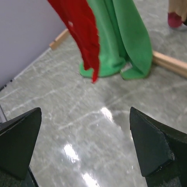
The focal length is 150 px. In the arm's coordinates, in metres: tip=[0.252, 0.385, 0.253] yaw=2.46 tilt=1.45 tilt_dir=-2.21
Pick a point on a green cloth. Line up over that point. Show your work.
Green cloth: pixel (120, 43)
Going straight down, the gripper lands at: (123, 156)
Offset right in the image ~ 0.033 m
Offset up in the image ~ 0.262 m
Image right, in the arm's axes = (cos(yaw), sin(yaw)) = (cos(2.46), sin(2.46)) = (-0.777, 0.630)
Image up, in the arm's axes = (-sin(yaw), cos(yaw)) = (-0.630, -0.777)
Move = offset right * image right + offset up * image up = 0.033 * (-0.777, 0.630) + 0.262 * (-0.630, -0.777) = (-0.191, -0.183) m
Target = tip + move = (0.252, 0.385) + (-0.191, -0.183) = (0.061, 0.202) m
Distance to move = sqrt((-0.191)**2 + (-0.183)**2) = 0.265 m
Already lined up (within 0.02 m)? 0.265 >= 0.02, so no
